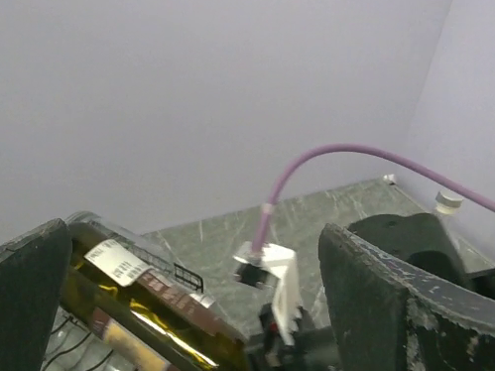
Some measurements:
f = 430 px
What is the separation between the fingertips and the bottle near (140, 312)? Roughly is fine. about 24cm
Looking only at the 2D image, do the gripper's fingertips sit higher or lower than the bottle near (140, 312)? higher
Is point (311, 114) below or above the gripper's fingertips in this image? above
